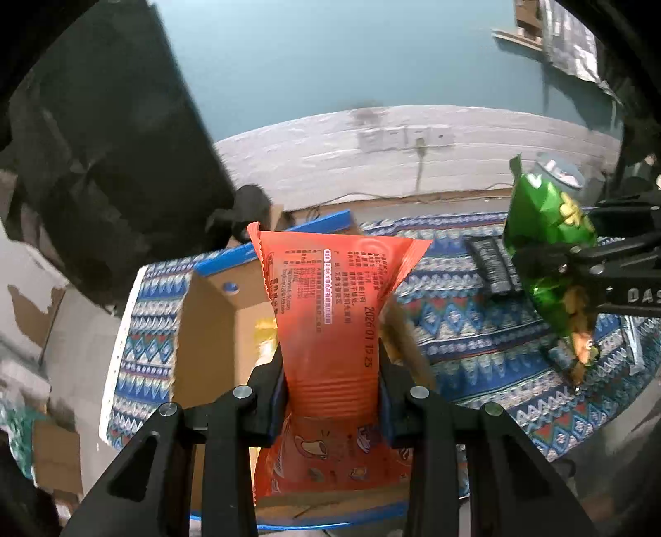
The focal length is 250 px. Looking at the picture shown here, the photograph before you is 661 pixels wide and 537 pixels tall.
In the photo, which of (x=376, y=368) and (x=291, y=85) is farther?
(x=291, y=85)

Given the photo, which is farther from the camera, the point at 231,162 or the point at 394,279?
the point at 231,162

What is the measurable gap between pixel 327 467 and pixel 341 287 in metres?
0.080

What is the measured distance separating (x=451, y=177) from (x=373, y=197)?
33.3 centimetres

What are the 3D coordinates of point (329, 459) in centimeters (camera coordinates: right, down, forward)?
(0.0, 7.8, 9.0)

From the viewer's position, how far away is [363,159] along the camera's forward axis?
2.729ft

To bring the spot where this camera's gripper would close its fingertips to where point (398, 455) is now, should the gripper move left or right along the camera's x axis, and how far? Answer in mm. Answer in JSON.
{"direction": "right", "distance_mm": 31}

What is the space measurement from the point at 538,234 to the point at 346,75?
763 mm

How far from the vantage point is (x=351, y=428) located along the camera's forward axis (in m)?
0.090

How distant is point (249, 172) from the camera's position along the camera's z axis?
85.7 centimetres

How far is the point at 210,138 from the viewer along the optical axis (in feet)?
2.369

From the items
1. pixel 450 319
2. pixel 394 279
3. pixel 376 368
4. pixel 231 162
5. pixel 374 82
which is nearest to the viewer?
pixel 376 368

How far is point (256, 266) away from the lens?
1.076 ft

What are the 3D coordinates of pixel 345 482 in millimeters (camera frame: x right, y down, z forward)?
(7, 92, 88)

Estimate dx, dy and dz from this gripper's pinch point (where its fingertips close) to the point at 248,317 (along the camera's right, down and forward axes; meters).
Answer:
(-0.124, 0.024, 0.242)

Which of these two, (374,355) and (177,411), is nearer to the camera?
(177,411)

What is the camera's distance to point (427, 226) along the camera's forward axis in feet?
1.224

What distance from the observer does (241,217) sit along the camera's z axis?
78.1cm

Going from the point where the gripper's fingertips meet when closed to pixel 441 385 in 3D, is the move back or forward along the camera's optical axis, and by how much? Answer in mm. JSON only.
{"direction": "forward", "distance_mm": 109}

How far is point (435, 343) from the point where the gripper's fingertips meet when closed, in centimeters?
19.0

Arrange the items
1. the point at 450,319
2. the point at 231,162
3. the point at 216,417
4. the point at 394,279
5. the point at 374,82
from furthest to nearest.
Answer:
the point at 231,162 → the point at 374,82 → the point at 450,319 → the point at 394,279 → the point at 216,417

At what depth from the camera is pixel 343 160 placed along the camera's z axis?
834mm

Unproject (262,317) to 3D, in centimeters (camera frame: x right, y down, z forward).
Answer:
(-9.9, 5.7, 36.7)

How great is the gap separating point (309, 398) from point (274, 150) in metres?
0.880

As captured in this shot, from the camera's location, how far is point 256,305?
1.255 ft

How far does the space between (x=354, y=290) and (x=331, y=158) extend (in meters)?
0.846
